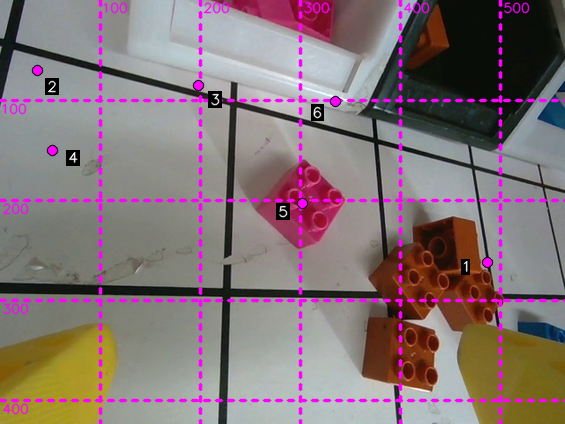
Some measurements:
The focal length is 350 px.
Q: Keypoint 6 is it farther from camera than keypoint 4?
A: Yes
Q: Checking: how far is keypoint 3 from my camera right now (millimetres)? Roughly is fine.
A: 182
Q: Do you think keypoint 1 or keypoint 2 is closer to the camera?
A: keypoint 2
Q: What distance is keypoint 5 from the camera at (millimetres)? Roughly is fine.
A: 165
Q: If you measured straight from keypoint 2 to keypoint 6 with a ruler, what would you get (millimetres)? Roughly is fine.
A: 137
